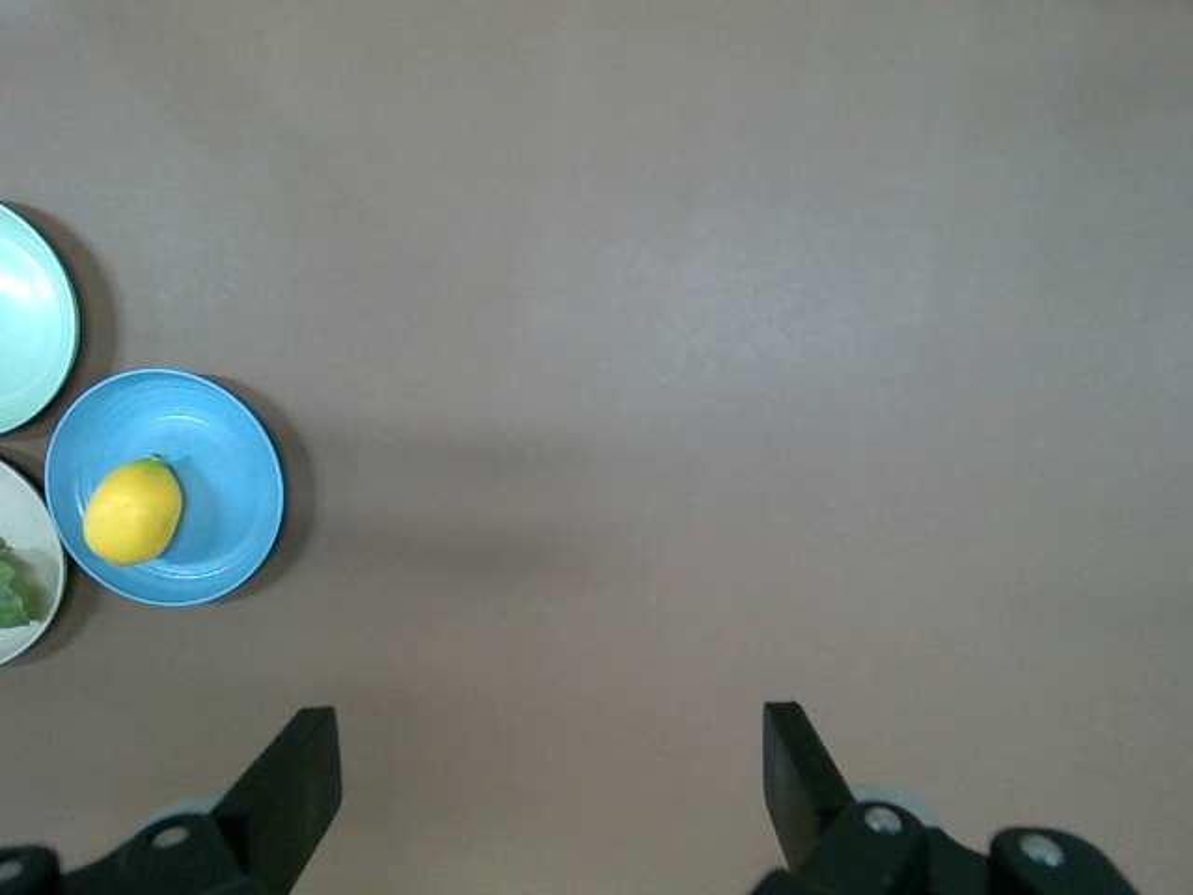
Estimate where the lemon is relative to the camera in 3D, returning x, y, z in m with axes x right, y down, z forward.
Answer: (-0.361, 0.054, 0.549)
